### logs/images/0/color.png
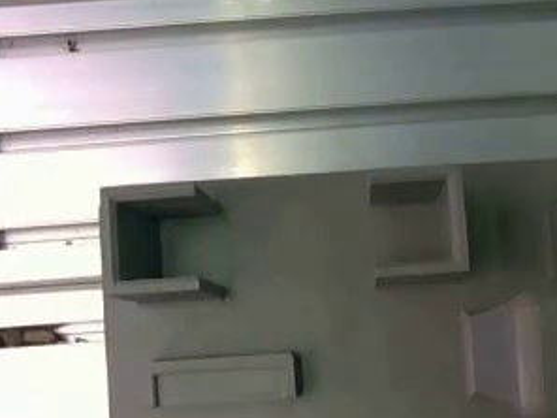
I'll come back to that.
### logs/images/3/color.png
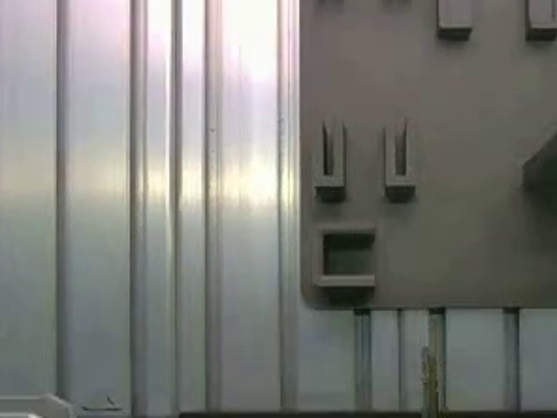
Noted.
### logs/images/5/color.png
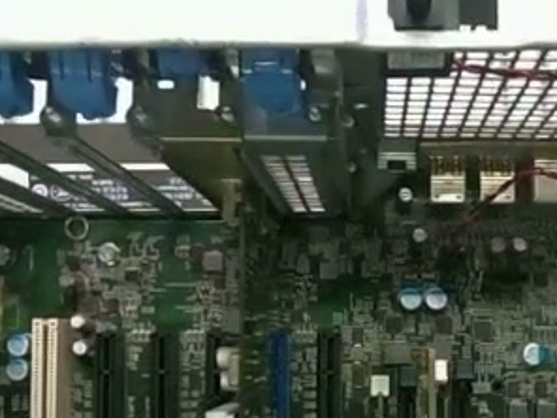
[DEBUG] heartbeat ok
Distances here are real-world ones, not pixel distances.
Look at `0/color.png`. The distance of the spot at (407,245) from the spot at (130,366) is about 12 centimetres.
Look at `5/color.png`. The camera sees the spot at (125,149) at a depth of 20 centimetres.
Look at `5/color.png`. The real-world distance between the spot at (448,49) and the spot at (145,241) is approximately 18 centimetres.
